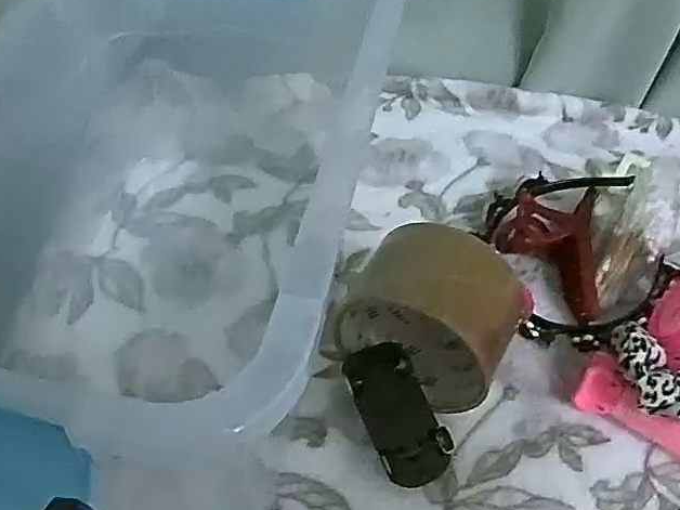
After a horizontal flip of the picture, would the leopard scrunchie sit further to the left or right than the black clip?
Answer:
Left
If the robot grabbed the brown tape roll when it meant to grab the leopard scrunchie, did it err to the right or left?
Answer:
Left
